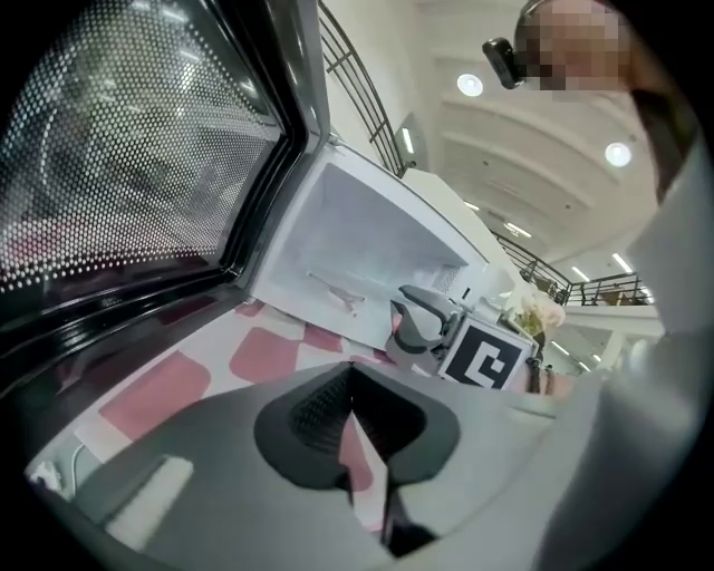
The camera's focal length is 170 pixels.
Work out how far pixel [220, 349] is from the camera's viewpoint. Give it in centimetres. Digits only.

13.6

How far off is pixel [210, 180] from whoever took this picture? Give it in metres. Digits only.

0.083

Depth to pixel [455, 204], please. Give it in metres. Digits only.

2.135

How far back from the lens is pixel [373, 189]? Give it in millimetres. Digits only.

192

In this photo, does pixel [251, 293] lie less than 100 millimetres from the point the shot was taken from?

nope

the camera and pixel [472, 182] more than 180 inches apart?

nope

